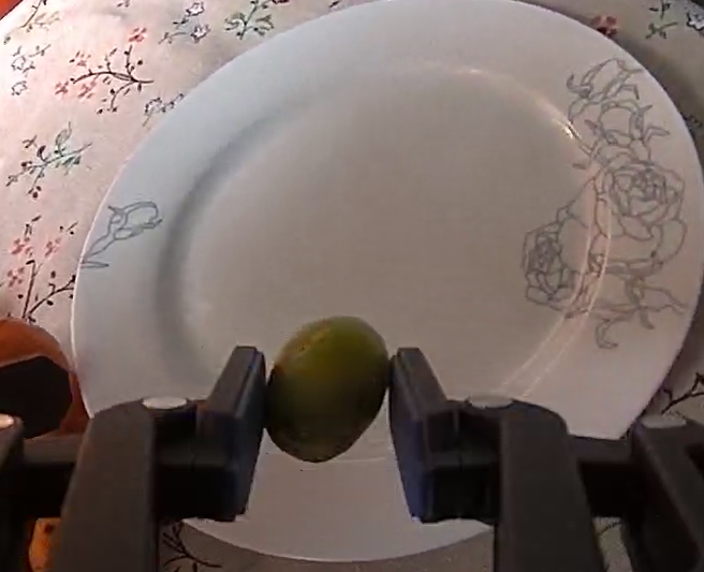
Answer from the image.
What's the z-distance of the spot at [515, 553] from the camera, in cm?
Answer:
6.8 centimetres.
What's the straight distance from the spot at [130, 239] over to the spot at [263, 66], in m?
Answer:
0.086 metres.
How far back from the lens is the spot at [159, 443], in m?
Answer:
0.095 metres.
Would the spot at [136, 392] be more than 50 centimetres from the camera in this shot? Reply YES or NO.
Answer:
NO.
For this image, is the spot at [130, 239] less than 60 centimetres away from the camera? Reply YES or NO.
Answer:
YES.
